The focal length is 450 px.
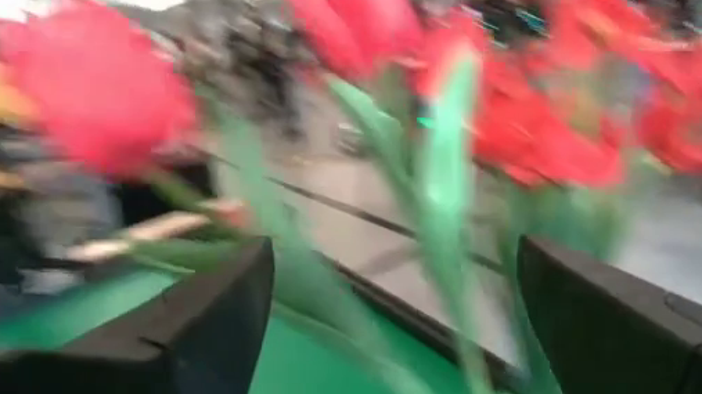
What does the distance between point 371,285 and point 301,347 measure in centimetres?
11.4

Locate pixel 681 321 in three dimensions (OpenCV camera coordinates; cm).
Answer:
(4.8, 1.8, 6.5)

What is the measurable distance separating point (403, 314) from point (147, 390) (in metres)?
0.444

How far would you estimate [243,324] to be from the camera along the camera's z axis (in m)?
0.085

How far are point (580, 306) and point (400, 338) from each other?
398 mm

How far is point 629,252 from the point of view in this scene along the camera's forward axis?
2150 mm

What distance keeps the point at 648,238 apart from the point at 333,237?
1648 mm

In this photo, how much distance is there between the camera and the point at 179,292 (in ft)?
0.247

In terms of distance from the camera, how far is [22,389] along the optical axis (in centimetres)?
3.5

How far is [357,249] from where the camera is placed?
8.022 ft

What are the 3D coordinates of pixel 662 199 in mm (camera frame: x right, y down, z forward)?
(1806, 16, 2590)

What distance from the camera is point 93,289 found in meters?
0.668

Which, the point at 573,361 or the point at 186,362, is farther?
the point at 573,361

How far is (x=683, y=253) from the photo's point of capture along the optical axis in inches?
81.45

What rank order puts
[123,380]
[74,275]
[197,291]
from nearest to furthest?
[123,380] → [197,291] → [74,275]

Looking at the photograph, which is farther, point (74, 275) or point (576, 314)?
point (74, 275)

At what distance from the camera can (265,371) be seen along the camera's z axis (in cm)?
44.7

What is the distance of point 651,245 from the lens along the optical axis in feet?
7.162

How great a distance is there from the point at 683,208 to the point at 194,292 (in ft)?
9.946

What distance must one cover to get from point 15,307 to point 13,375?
30.68 inches

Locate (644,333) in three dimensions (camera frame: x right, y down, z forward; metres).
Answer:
(0.044, 0.020, 0.067)

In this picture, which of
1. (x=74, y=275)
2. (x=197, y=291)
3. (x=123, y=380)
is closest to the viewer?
(x=123, y=380)
